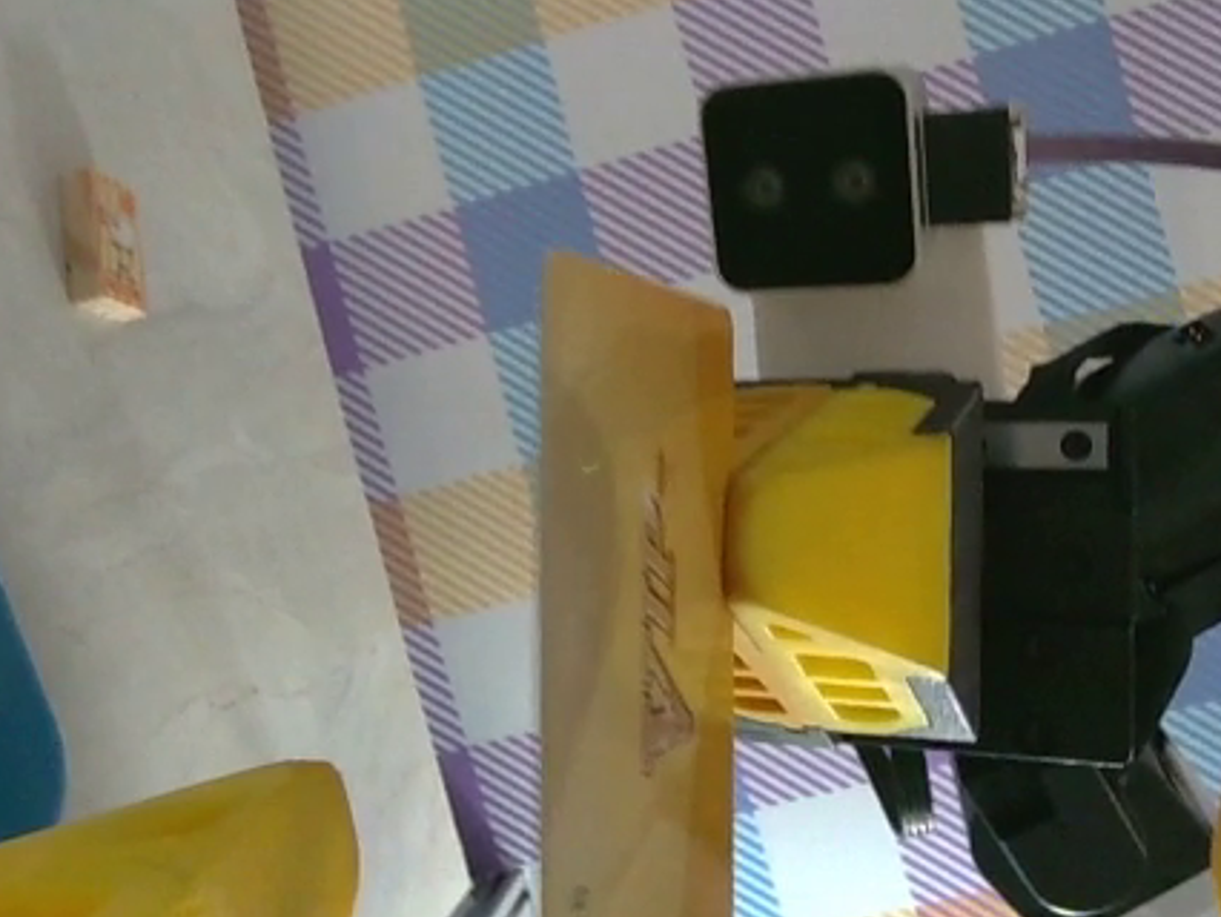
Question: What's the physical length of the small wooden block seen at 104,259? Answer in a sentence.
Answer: I make the small wooden block seen at 104,259 about 0.064 metres.

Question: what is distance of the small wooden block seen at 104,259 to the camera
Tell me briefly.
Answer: 0.470 metres, roughly.

